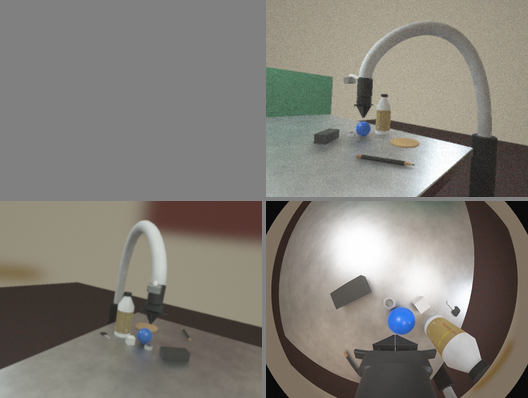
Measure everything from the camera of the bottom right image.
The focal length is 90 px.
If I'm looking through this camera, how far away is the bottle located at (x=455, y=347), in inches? Seen from the camera, the bottle located at (x=455, y=347) lies at a depth of 3.7in.
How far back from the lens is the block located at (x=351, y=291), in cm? From the lens, the block located at (x=351, y=291) is about 16.8cm away.
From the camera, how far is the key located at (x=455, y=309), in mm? Measured from the camera, the key located at (x=455, y=309) is 208mm away.
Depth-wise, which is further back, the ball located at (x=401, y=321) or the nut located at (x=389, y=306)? Given the ball located at (x=401, y=321) and the nut located at (x=389, y=306), the farther one from the lens is the nut.
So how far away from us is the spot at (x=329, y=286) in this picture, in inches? Looking through the camera, the spot at (x=329, y=286) is about 7.6in away.
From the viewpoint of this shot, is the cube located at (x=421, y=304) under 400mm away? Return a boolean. true
